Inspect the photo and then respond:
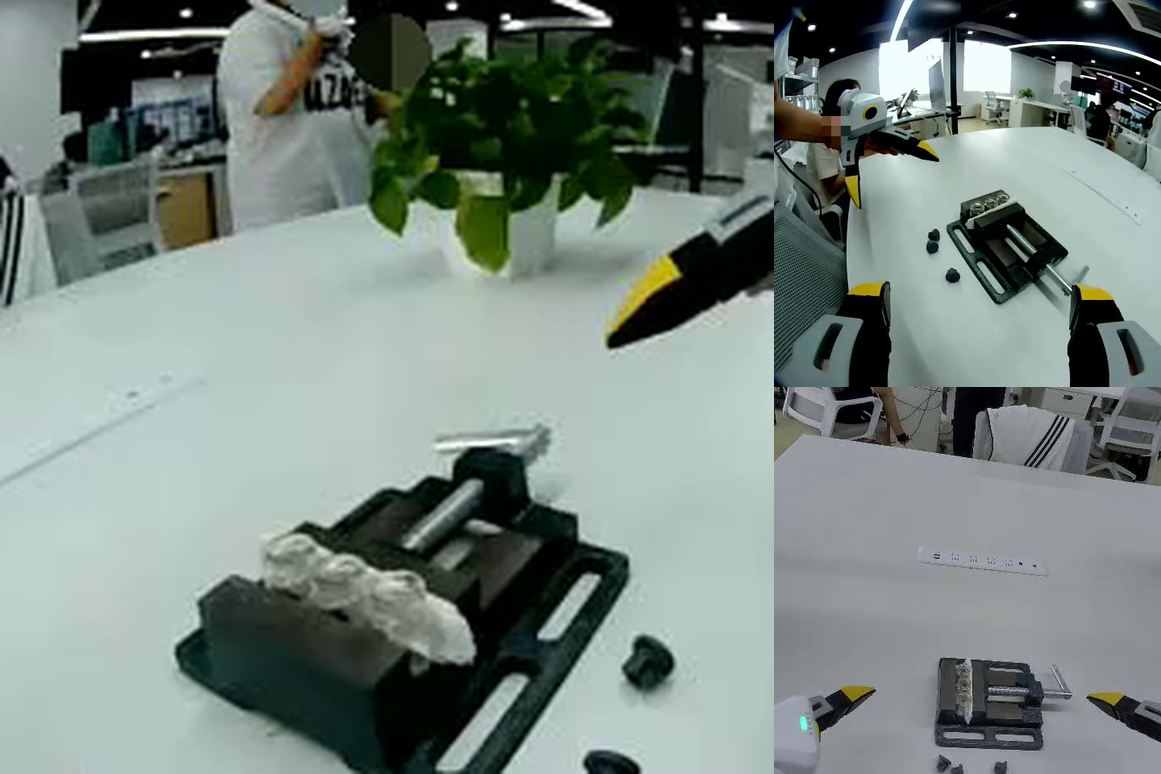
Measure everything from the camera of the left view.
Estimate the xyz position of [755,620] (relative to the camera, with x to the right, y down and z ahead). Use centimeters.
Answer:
(15.3, 9.5, 25.8)

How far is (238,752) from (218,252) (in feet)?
3.60

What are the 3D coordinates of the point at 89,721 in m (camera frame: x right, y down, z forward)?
(-0.122, 0.123, 0.240)

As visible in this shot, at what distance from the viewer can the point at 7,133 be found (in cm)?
504.3

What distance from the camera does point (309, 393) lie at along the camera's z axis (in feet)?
1.78

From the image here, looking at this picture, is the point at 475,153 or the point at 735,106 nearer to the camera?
the point at 475,153

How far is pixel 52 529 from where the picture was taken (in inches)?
15.02

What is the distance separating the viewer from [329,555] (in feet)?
0.82

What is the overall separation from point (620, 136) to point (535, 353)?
1.258ft

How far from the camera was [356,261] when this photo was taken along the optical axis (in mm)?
1016

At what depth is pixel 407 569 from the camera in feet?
0.80

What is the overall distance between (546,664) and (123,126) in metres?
4.60

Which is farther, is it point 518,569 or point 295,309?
point 295,309

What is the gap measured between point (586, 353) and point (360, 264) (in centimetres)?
47.8

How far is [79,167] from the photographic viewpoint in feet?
12.78

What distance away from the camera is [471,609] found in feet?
0.77

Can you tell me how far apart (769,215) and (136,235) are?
11.323ft

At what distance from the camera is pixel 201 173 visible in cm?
504.6

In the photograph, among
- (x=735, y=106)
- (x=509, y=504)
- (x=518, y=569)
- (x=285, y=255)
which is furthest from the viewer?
(x=735, y=106)

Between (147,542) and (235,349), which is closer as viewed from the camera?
(147,542)

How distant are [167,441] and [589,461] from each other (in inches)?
11.09

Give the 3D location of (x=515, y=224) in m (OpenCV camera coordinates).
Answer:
(0.146, -0.195, 0.823)

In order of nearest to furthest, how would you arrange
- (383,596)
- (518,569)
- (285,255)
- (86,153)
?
1. (383,596)
2. (518,569)
3. (285,255)
4. (86,153)
